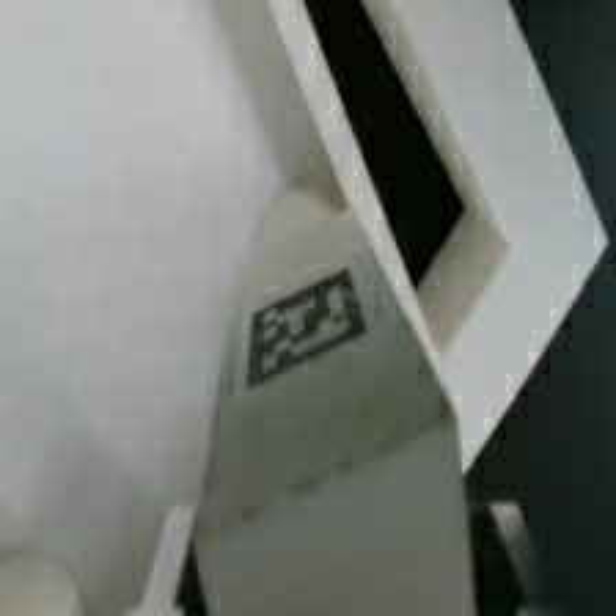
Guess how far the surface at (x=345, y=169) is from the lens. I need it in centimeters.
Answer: 10.1
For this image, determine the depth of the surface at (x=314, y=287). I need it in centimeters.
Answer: 8.1
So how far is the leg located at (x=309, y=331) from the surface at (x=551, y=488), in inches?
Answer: 5.1
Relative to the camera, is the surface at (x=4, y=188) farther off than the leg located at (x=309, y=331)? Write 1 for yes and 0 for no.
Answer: 1
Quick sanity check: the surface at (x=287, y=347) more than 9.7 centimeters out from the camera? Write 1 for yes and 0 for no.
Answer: 0
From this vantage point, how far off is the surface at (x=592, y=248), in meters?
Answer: 0.115
